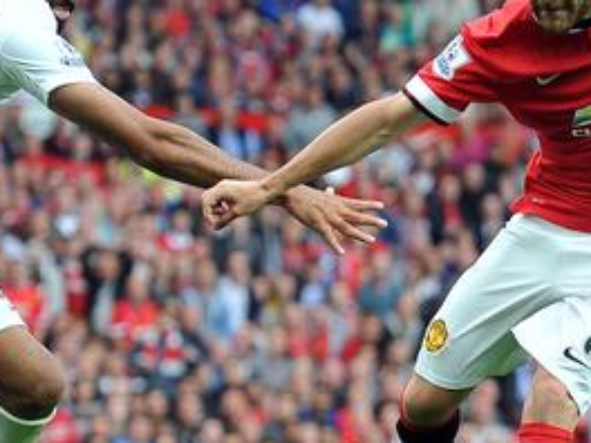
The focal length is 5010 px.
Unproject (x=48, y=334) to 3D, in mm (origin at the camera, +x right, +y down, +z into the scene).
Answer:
(-1840, 841, 37265)

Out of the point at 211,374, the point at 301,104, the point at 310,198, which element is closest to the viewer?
the point at 310,198

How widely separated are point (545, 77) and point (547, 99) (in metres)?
0.19

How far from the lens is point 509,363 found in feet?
65.0

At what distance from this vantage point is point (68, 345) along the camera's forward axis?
3696 centimetres

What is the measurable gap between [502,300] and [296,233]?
875 inches

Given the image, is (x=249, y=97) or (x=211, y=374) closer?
(x=211, y=374)

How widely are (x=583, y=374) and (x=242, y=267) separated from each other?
21603 mm

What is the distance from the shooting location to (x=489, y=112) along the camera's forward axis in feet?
148

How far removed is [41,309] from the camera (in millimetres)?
37699

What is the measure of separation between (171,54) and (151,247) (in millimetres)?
4579

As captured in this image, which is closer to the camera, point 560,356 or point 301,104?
point 560,356

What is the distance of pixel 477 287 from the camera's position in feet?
63.7

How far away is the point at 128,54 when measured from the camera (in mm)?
43496

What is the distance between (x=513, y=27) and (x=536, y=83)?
0.25 meters

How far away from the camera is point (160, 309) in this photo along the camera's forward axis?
127 ft

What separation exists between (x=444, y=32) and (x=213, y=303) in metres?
9.52

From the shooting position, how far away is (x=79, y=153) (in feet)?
136

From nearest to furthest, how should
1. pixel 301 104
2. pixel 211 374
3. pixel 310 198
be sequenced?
pixel 310 198 < pixel 211 374 < pixel 301 104

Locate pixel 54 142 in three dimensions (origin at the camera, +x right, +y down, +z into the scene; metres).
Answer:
(-2.01, -0.66, 41.74)

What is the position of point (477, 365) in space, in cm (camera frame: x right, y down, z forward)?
(71, 56, 1957)

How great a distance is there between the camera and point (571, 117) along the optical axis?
18474mm
